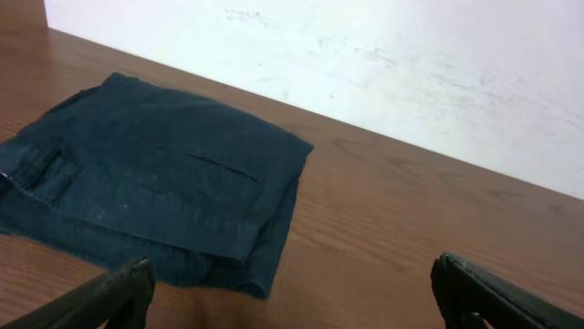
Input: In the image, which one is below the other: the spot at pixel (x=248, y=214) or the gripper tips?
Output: The gripper tips
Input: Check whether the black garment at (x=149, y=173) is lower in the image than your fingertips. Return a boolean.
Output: False
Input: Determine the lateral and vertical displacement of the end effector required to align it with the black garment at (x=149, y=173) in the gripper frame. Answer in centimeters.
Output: 13.2 cm to the left; 5.3 cm down
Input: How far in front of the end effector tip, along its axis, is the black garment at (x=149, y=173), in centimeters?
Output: 16.8 cm
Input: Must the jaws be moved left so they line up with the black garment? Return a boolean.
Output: True
